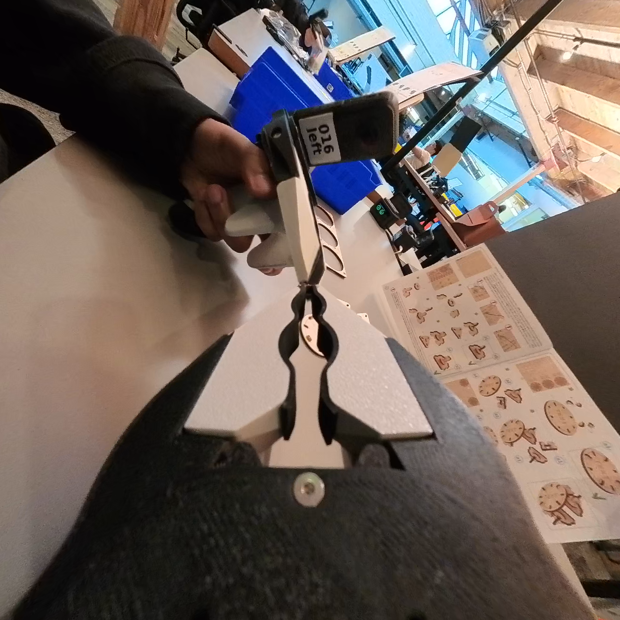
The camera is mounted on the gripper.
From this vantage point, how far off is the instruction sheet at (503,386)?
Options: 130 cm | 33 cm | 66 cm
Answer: 33 cm
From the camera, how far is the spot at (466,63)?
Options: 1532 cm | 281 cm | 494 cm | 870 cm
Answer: 494 cm
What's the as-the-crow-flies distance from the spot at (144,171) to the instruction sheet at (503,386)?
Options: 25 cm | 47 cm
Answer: 47 cm
